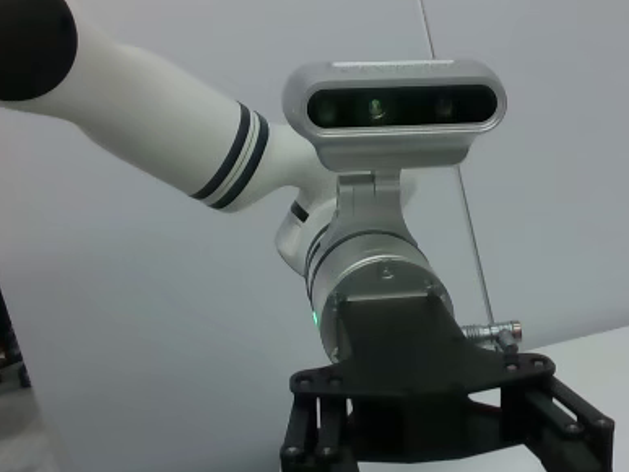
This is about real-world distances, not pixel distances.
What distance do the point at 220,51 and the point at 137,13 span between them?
0.069 metres

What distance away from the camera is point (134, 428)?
86.5cm

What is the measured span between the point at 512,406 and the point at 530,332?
470 mm

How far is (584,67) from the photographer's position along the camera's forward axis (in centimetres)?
79.8

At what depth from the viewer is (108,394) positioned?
0.861 meters

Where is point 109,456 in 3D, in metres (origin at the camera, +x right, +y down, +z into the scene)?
(-0.179, 0.193, 0.871)

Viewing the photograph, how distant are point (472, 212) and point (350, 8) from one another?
0.628 feet

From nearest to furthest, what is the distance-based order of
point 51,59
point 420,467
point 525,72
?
point 51,59 < point 420,467 < point 525,72

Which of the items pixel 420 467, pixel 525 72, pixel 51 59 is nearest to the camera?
pixel 51 59

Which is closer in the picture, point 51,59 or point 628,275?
point 51,59

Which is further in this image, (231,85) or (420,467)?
(231,85)

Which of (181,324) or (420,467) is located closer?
(420,467)

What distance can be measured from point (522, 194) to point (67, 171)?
1.232 feet

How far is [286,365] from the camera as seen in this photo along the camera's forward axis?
0.851 metres

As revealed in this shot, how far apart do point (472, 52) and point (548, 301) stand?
0.219 meters

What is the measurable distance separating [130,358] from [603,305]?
40.9cm

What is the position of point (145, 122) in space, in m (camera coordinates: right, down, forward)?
(-0.088, -0.059, 0.527)

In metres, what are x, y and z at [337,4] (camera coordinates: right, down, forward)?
(0.019, -0.183, 0.791)

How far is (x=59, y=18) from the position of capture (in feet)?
1.546

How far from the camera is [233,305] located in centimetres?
84.4

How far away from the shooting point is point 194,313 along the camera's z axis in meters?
0.846

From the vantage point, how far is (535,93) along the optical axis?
80.1 centimetres

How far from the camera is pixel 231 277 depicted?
0.839 m
